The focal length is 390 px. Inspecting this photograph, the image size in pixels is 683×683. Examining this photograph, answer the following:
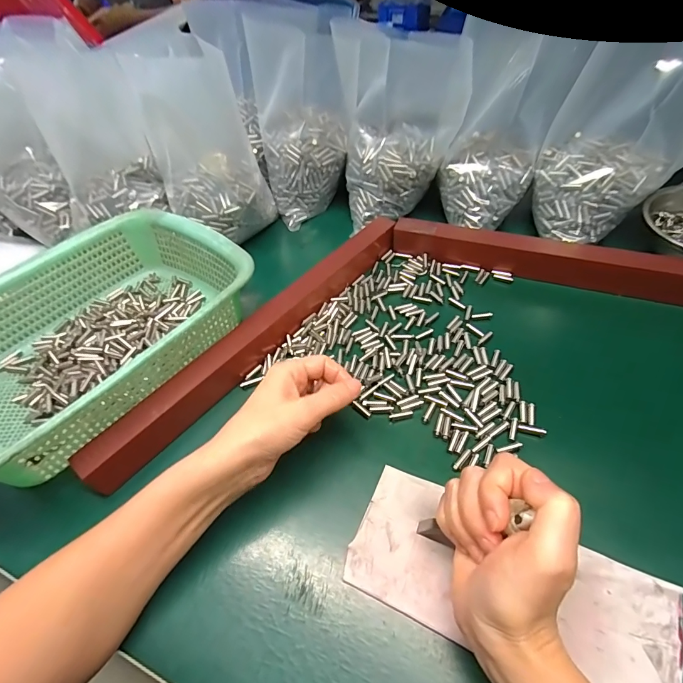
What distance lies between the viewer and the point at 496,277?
1.452 ft

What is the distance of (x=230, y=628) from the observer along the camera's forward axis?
254 millimetres

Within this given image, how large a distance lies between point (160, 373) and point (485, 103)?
0.429 metres

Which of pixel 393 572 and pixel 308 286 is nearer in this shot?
pixel 393 572

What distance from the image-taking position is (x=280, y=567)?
0.899ft

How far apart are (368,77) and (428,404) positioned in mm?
365

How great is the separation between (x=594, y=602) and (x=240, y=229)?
487 mm

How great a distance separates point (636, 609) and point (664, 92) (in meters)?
0.422

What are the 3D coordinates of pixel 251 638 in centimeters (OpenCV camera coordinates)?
(-5.7, 19.0, 24.9)

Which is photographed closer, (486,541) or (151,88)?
(486,541)

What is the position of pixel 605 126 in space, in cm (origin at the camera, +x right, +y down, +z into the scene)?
(26.7, -21.8, 39.5)

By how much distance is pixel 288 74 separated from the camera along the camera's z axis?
0.439 meters

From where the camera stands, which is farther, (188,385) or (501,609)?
(188,385)

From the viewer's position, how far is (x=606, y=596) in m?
0.245

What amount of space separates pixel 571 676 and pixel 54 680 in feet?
0.899

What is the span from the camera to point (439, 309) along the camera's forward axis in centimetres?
41.9

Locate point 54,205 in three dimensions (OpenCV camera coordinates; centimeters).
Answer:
(-38.5, -18.3, 52.5)

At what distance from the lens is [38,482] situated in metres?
0.302

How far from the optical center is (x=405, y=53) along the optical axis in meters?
0.453

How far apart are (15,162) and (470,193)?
0.591m

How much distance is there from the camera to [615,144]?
17.31 inches

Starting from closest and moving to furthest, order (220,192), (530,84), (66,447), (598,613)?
1. (598,613)
2. (66,447)
3. (530,84)
4. (220,192)

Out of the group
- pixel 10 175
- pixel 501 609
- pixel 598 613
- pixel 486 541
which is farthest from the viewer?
pixel 10 175
